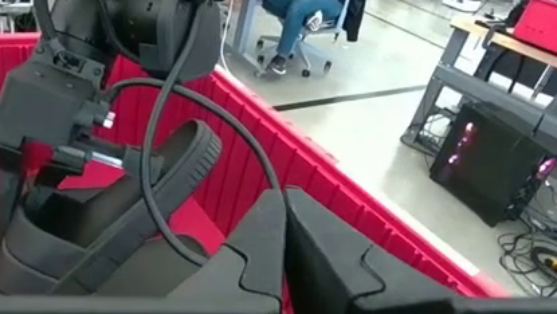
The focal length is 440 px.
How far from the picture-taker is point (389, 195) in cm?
239.9

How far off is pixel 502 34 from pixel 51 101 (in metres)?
2.41

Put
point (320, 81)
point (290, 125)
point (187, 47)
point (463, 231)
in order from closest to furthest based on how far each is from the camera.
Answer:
point (187, 47) → point (290, 125) → point (463, 231) → point (320, 81)

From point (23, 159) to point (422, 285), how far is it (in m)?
0.30

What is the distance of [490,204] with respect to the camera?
7.937ft

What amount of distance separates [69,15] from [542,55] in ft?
7.47

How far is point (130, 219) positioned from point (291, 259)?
0.24 metres

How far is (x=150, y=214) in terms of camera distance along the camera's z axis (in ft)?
0.97

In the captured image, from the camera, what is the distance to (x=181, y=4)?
0.27m

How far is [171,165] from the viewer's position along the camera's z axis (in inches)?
12.68

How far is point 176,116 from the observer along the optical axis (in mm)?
619

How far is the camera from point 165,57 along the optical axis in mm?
279

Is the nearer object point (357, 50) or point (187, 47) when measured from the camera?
point (187, 47)

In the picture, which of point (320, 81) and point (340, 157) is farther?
point (320, 81)

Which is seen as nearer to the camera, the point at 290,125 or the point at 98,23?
the point at 98,23

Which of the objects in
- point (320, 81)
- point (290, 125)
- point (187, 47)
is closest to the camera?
point (187, 47)

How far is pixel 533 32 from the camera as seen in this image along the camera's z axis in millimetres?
2124

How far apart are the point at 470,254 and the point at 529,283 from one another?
0.849 feet

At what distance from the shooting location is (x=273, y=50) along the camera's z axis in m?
3.44

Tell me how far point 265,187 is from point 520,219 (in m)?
2.41

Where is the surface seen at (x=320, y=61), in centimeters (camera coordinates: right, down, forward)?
(35.0, -82.9, 374.0)

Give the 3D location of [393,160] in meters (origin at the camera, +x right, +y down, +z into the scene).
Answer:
(0.695, 0.016, 2.719)

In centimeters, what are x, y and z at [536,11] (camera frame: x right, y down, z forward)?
(119.5, -68.1, 208.4)
